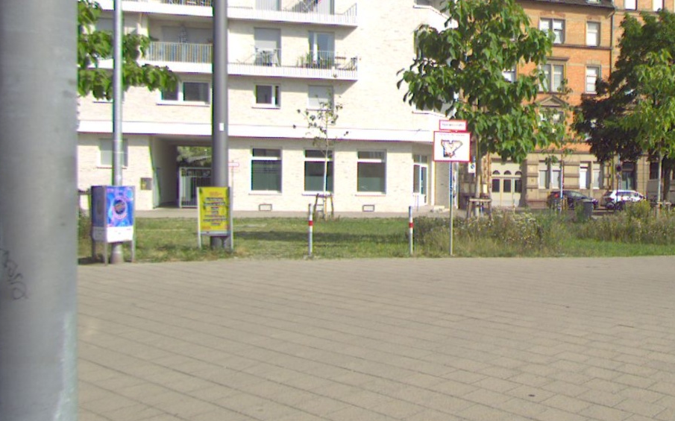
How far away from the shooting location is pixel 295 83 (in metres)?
39.4

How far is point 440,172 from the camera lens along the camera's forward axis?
43767 mm

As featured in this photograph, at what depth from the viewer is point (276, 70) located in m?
38.7

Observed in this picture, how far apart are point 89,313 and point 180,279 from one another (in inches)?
104

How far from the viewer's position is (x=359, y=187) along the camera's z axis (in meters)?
40.6

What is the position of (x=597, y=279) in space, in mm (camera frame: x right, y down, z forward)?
(3960, 1023, 10834)

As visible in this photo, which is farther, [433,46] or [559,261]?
[433,46]

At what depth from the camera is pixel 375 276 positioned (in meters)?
11.0

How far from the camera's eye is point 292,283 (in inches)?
408

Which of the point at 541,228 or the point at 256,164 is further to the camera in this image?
the point at 256,164

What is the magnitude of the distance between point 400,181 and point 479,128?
82.1 feet

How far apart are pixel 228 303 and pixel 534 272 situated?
510 cm

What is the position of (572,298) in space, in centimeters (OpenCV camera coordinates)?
(297, 108, 905)

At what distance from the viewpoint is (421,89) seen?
52.5 ft

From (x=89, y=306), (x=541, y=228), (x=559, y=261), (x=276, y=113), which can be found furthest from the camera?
(x=276, y=113)

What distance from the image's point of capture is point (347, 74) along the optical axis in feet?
128

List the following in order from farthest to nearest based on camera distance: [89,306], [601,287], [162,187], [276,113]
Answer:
[162,187]
[276,113]
[601,287]
[89,306]

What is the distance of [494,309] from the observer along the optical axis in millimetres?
8291

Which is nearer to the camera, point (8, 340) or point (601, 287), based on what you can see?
point (8, 340)

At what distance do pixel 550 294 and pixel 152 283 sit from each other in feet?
17.4

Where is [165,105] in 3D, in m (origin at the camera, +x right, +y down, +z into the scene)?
(-8.40, -5.07, 38.97)

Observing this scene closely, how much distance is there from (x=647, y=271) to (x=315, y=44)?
3010cm

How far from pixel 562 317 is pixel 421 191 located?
36.9 metres
